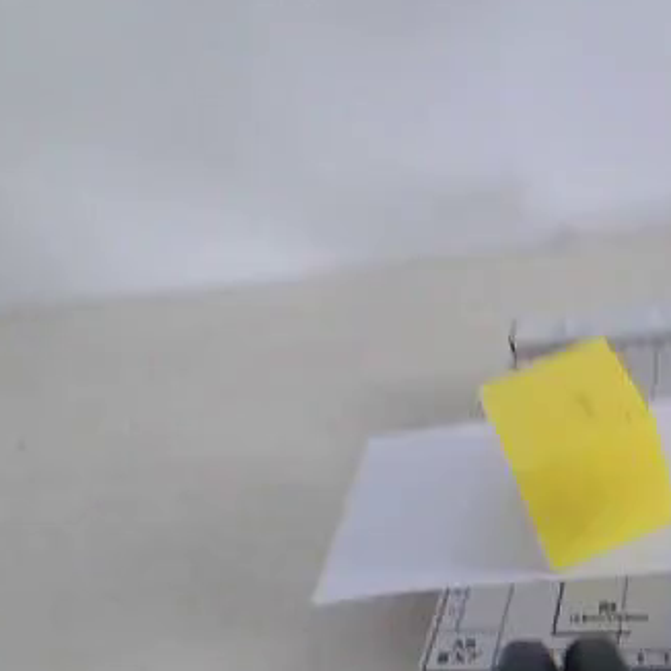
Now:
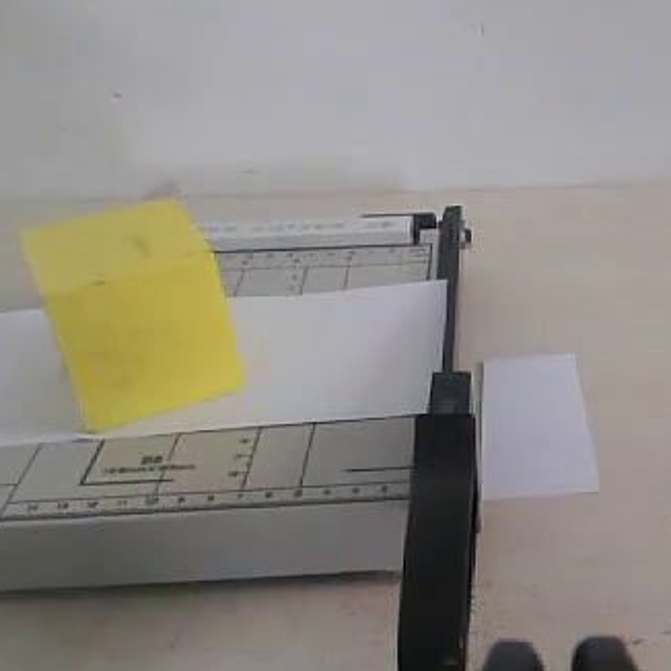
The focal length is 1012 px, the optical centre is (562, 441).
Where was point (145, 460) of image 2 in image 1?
[602, 606]
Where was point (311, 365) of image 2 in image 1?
out of view
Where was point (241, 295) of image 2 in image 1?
[658, 399]
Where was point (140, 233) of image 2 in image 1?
[584, 391]
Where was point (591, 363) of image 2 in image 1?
out of view
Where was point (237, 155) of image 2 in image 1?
[629, 204]
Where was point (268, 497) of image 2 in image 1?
out of view
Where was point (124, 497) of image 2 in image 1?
hidden
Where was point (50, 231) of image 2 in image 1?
[506, 391]
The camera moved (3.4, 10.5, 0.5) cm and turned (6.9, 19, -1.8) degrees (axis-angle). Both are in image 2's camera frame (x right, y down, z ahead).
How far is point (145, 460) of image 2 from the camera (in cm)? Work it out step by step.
Match in image 1: (602, 606)
Lens distortion: small
With the camera's turn undone = (602, 606) rotated by (-6.9, -19, 1.8) degrees = (246, 742)
Parallax in y = 742 - 460 = 282 px
Pixels from centre = 742 - 441 = 301 px
Depth = (focal length · move down - pixels from centre · move ahead) / parallax = (1012 · 10.5 - 301 · 0.5) / 282 = (10626 - 150.5) / 282 = 10475.5 / 282 = 37.1 cm
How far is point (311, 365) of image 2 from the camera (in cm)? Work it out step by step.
Match in image 1: out of view, so can't triangulate
Estimated depth ≈ 41.9 cm
